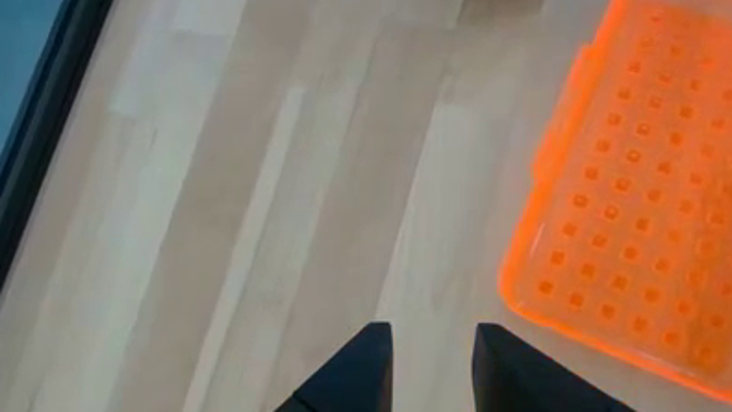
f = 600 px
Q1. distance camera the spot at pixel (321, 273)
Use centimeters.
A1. 34.5 cm

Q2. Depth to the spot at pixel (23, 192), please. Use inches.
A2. 15.3 in

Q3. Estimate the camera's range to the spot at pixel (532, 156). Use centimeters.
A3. 34.1 cm

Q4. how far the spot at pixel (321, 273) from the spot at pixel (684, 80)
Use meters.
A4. 0.228 m

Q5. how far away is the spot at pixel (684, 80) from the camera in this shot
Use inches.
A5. 13.0 in

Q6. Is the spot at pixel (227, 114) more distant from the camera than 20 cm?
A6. yes

